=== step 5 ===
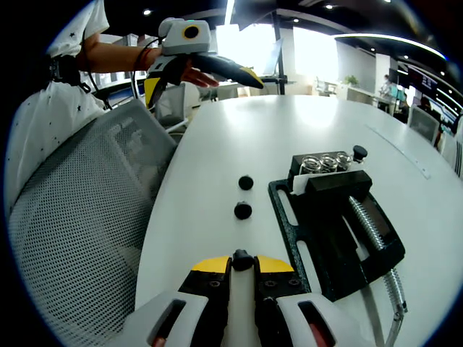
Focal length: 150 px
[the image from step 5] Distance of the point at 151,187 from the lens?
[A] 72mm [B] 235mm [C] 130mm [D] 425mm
[B] 235mm

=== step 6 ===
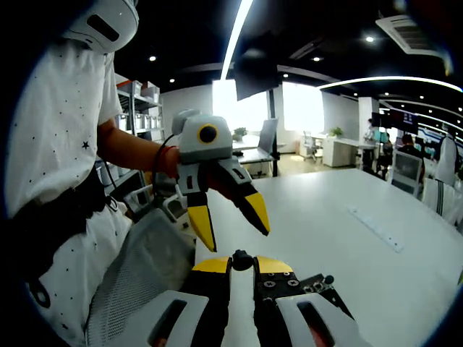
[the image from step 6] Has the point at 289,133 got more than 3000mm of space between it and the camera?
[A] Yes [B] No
[A] Yes

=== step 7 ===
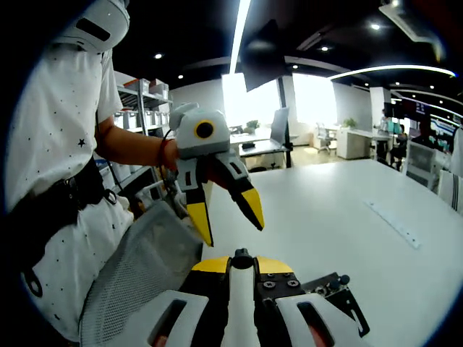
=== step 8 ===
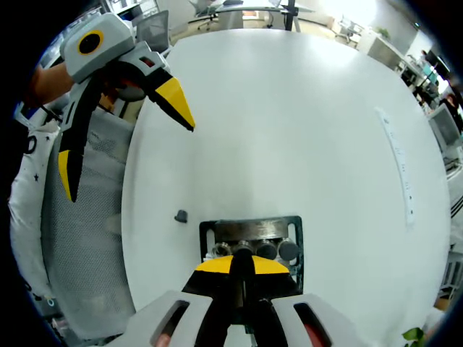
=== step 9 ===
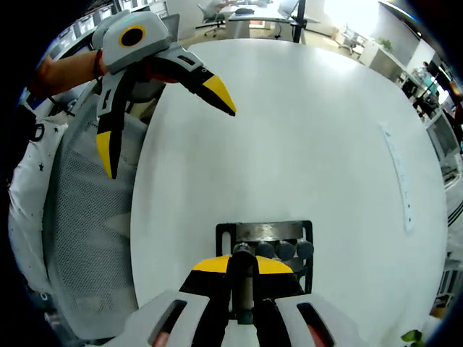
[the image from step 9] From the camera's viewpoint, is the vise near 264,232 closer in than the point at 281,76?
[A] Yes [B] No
[A] Yes

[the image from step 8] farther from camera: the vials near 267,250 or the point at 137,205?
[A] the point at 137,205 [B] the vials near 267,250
[A] the point at 137,205

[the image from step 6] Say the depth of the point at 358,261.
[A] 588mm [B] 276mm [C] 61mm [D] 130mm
[B] 276mm

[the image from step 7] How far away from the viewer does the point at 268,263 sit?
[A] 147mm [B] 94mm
[B] 94mm

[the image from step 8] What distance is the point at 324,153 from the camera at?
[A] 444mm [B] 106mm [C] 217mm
[C] 217mm

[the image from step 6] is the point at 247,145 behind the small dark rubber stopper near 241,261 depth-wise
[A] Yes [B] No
[A] Yes

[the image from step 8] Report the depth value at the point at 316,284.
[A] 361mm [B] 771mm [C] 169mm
[C] 169mm

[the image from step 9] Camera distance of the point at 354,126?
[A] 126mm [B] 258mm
[B] 258mm

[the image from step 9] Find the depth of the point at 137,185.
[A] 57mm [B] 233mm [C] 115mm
[B] 233mm

